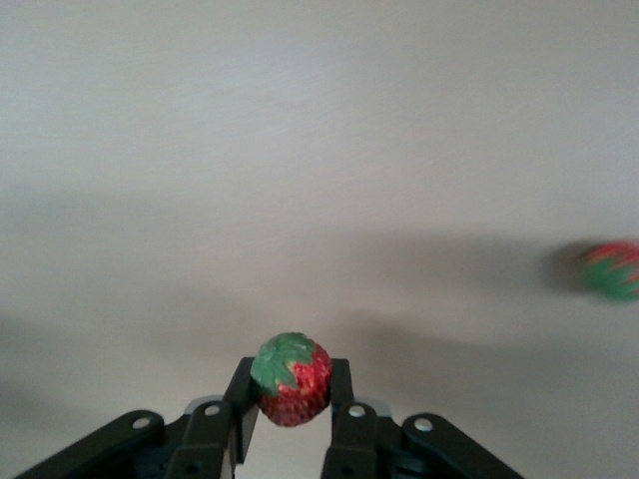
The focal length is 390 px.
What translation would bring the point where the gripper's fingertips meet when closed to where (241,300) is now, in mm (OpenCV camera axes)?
(-40, -22, 79)

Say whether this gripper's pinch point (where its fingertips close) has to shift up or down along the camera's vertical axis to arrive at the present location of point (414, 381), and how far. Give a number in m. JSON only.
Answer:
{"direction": "down", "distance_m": 0.026}

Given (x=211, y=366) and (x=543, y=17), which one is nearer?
(x=543, y=17)

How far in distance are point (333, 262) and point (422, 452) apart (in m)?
0.137

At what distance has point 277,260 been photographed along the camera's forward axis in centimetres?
23.5

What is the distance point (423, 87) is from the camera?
0.206 m

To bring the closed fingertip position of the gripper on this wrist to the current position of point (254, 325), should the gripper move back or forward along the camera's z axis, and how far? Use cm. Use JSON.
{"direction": "forward", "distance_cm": 8.0}

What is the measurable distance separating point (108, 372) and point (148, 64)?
0.206 meters

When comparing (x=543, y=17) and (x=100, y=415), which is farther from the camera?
(x=100, y=415)

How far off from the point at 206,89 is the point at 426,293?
0.573 ft

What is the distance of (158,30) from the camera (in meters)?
0.221

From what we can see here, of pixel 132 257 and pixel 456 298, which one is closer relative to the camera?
pixel 456 298

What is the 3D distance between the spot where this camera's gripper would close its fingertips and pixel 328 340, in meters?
0.076

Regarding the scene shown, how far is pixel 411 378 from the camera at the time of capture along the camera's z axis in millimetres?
235

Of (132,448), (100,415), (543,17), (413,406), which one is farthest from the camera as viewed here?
(100,415)

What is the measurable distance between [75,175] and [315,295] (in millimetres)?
171

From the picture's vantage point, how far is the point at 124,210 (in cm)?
24.4

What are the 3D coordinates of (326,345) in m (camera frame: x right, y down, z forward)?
(0.003, 0.065, 0.239)

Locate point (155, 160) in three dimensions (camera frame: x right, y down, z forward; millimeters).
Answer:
(-102, -49, 235)

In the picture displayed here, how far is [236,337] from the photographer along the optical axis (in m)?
0.247

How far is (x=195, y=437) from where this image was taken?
10.5cm

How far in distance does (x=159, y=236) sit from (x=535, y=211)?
222 millimetres

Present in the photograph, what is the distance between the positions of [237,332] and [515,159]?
193 mm

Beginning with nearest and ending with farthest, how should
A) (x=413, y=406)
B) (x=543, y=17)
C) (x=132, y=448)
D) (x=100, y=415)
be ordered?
1. (x=132, y=448)
2. (x=543, y=17)
3. (x=413, y=406)
4. (x=100, y=415)

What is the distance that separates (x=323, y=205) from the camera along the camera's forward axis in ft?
0.737

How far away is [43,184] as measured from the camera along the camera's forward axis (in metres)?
0.250

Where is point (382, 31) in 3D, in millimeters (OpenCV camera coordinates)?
(32, -111, 204)
